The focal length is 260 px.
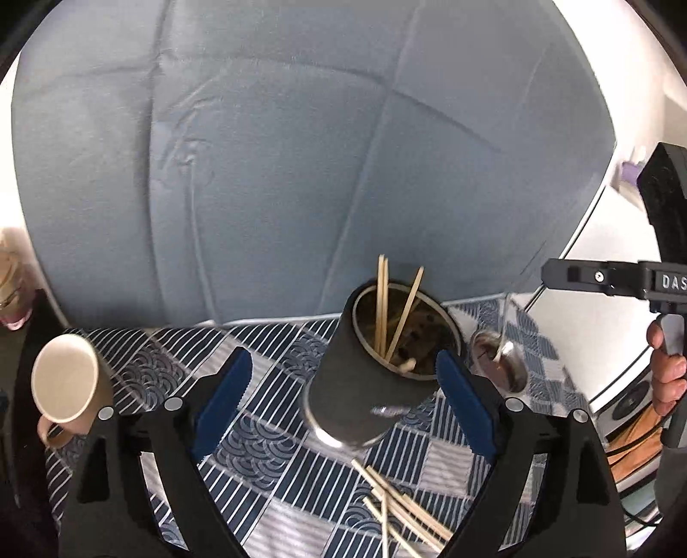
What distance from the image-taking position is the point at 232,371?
0.303 feet

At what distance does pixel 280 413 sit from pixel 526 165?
0.486 m

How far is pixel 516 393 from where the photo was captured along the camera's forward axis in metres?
0.335

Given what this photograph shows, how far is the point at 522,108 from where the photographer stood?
0.766 ft

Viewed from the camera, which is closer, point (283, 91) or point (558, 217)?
point (283, 91)

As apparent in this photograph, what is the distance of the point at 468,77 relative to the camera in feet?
0.631

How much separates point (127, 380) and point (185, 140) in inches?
10.43

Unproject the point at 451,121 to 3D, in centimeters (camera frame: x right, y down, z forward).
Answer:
(11.5, -16.8, 22.7)

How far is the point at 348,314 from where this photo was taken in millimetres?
193

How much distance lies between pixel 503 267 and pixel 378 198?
39.4 cm

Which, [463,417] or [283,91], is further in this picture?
[283,91]

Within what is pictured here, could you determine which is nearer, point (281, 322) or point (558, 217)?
point (281, 322)

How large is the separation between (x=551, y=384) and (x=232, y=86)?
0.721m

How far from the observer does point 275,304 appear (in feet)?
1.094

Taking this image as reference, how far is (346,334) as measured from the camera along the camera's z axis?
18.4 centimetres

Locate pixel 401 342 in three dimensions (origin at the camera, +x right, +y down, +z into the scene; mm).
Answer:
(60, 65, 263)

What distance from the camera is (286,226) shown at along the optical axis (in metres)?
0.257
